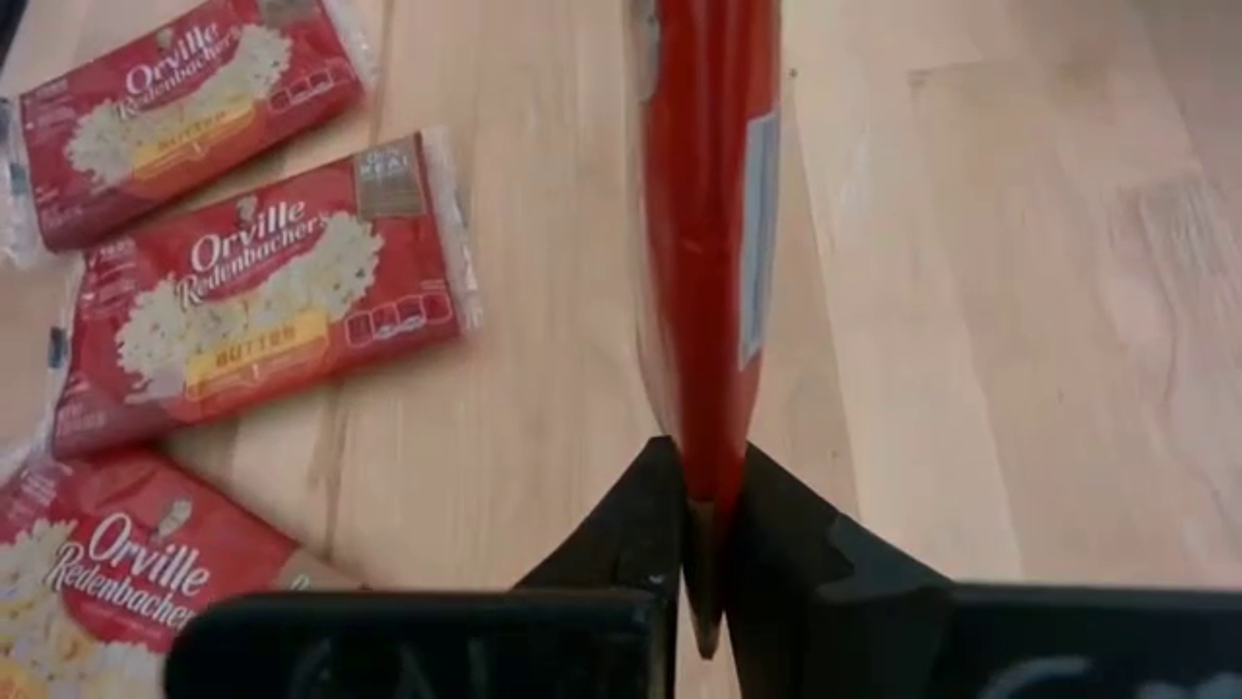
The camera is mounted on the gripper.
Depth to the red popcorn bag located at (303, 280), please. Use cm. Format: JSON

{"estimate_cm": 24.7}

